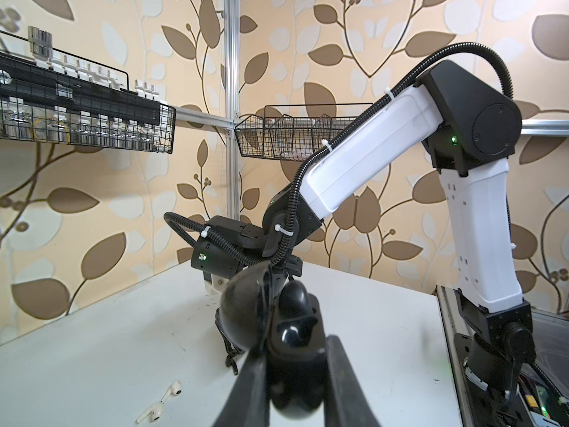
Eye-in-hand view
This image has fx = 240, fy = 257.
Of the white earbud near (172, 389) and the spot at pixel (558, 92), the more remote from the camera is the spot at pixel (558, 92).
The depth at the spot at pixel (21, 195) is 45.6 cm.
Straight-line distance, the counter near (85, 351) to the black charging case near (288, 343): 51.5 cm.
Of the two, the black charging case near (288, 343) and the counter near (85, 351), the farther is the counter.
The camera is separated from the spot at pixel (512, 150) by 24.9 cm.
